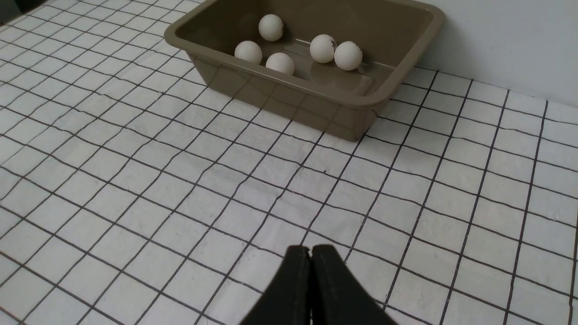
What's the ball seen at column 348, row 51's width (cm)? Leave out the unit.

3.9

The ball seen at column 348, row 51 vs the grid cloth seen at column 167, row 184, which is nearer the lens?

grid cloth

